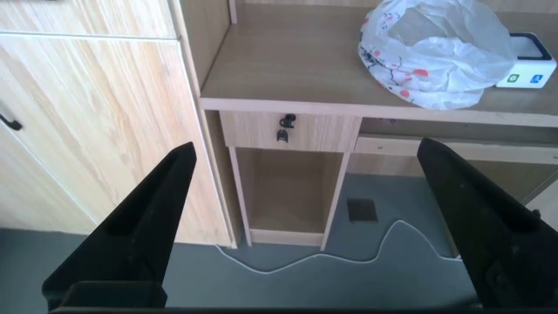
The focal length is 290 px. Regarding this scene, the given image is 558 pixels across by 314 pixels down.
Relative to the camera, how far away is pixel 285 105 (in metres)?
0.549

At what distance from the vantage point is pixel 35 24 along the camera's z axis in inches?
18.57

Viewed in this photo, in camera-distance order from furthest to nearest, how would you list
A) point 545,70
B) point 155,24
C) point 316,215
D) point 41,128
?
point 316,215 → point 41,128 → point 545,70 → point 155,24

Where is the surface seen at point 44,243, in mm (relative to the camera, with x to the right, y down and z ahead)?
(-868, 301, 1077)

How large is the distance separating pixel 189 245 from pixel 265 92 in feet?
2.434

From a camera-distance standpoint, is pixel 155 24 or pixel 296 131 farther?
pixel 296 131

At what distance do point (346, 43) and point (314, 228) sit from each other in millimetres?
599

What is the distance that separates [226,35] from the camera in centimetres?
70.7

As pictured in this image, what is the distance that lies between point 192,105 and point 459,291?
41.23 inches

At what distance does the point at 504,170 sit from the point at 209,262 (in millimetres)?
976

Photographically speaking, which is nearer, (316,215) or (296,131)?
(296,131)

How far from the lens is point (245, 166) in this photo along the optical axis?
0.836 m

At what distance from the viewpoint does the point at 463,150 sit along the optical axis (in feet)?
2.053

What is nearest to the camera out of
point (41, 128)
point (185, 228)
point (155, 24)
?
point (155, 24)

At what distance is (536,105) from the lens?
0.554 m

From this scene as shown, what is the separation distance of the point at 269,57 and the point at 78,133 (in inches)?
18.21

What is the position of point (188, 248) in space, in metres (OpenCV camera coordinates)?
(-0.327, 0.315, 1.068)

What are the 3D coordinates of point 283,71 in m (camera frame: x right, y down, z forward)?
(0.013, -0.194, 0.613)

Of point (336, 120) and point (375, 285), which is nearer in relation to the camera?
point (336, 120)

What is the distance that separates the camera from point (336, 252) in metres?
1.059

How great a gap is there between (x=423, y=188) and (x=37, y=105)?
4.280 feet

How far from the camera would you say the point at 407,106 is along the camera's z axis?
1.764 ft

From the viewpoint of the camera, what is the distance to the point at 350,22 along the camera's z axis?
0.762m
